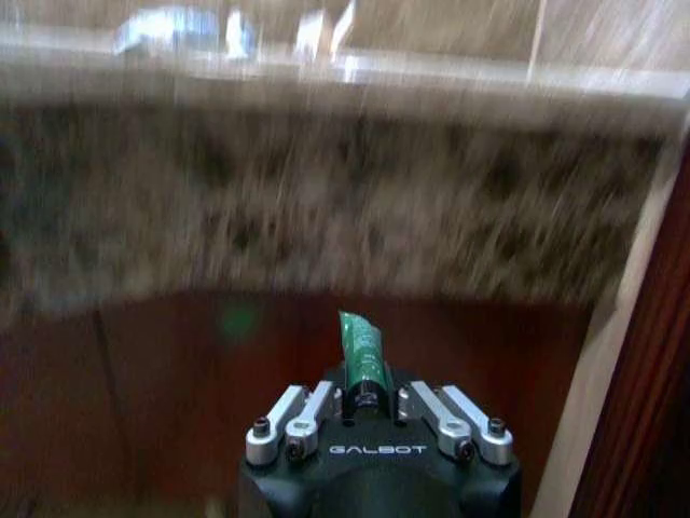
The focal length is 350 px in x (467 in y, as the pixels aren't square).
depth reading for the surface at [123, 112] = 368 mm
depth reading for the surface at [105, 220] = 410 mm
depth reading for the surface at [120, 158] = 386 mm
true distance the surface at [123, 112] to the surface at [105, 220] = 103 mm
